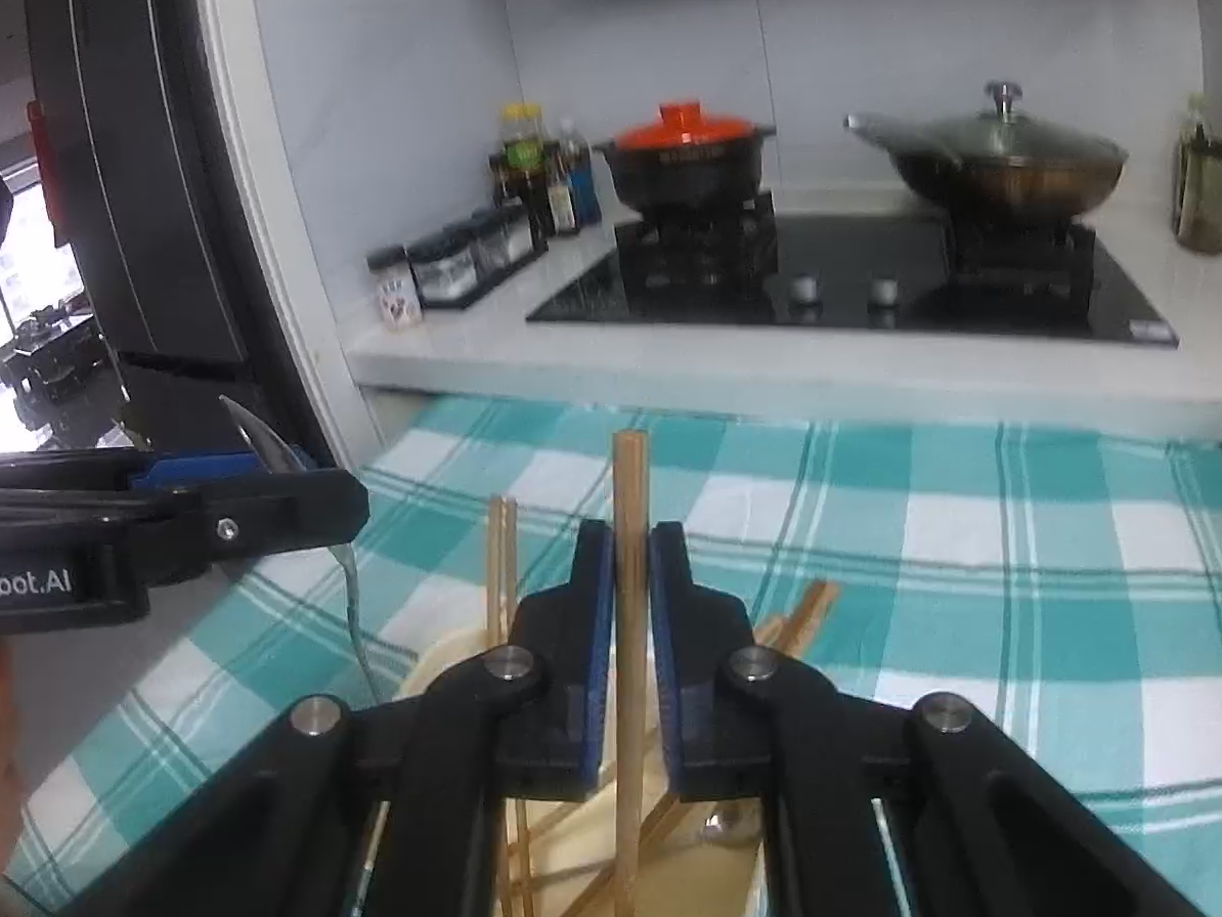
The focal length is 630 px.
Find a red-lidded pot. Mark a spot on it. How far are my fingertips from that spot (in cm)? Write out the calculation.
Where the fingertips would meet: at (631, 544), depth: about 12.9 cm
Red-lidded pot: at (691, 160), depth: about 72.3 cm
Forward = object depth - fingertip depth = 72.3 - 12.9 = 59.4 cm
Right of the fingertips: about 7.6 cm
Down from the fingertips: about -28.9 cm
Straight-line distance = sqrt(forward^2 + right^2 + down^2) = sqrt(59.4^2 + 7.6^2 + (-28.9)^2) = 66.5 cm
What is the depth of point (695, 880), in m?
0.226
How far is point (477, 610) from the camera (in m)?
0.426
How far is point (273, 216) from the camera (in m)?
0.660
